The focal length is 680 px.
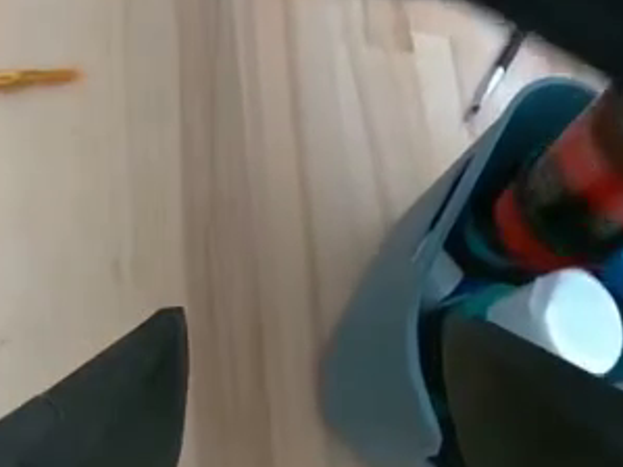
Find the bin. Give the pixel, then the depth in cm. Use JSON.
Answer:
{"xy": [386, 370], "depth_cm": 18.5}

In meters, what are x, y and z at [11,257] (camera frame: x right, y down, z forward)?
(-0.096, 0.008, 0.208)

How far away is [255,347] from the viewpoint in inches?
9.31

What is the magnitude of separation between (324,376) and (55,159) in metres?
0.120

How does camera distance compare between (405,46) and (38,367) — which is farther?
(405,46)

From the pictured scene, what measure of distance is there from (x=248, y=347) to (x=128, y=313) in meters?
0.044

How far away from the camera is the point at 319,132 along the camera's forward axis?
0.283 m

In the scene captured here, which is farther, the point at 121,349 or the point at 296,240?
the point at 296,240

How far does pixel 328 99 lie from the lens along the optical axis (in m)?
0.292

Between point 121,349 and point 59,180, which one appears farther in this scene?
point 59,180

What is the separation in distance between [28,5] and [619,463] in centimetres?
24.6

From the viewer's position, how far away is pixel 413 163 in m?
0.301

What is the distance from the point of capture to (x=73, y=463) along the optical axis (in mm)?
59

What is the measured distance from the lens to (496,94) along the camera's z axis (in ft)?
1.124

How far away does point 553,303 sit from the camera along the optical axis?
16.7 cm

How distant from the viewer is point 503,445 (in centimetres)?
8.6

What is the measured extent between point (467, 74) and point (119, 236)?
0.196m

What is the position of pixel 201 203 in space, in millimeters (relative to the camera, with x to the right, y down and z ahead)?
(-41, -11, 247)
